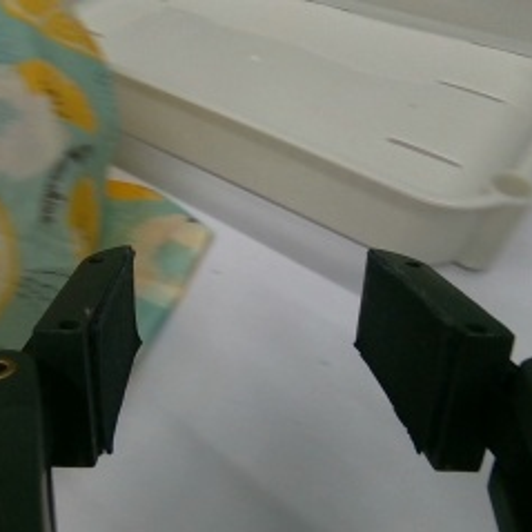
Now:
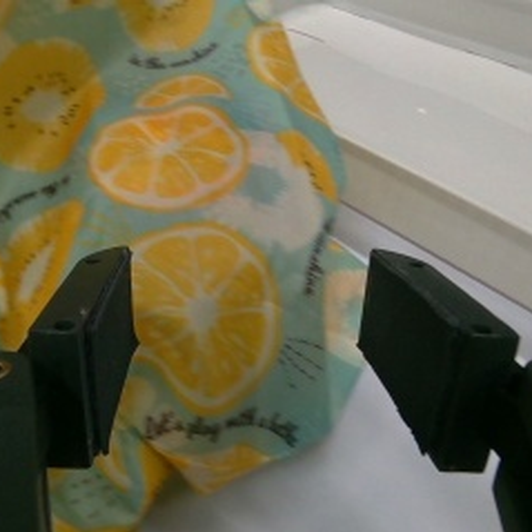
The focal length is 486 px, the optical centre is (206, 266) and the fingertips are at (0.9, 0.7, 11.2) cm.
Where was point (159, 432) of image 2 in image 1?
out of view
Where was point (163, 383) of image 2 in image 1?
out of view
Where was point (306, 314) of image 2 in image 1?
[47, 244]
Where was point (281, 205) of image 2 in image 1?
[9, 135]
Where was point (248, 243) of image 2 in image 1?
out of view
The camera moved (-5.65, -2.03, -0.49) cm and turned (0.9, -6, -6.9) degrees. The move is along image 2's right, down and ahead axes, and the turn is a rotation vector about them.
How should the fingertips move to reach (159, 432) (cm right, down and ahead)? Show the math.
Same point in image 1: out of view, so can't triangulate
Depth: about 13.4 cm
Right of the camera = (x - centre x) * depth / focal length = (159 - 206) * 13.4 / 486 = -1.3 cm
Down from the camera = (y - centre y) * depth / focal length = (432 - 266) * 13.4 / 486 = 4.6 cm
Offset = (right, down, depth) - fingertips = (-1.3, 4.6, 13.4) - (0.9, 0.7, 11.2) = (-2.2, 3.9, 2.2) cm
Would closing now pinch that exact spot? no
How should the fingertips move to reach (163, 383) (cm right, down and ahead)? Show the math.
Same point in image 1: out of view, so can't triangulate
Depth: about 13.4 cm
Right of the camera = (x - centre x) * depth / focal length = (163 - 206) * 13.4 / 486 = -1.2 cm
Down from the camera = (y - centre y) * depth / focal length = (383 - 266) * 13.4 / 486 = 3.2 cm
Offset = (right, down, depth) - fingertips = (-1.2, 3.2, 13.4) - (0.9, 0.7, 11.2) = (-2.1, 2.5, 2.2) cm
Would closing now pinch that exact spot? no
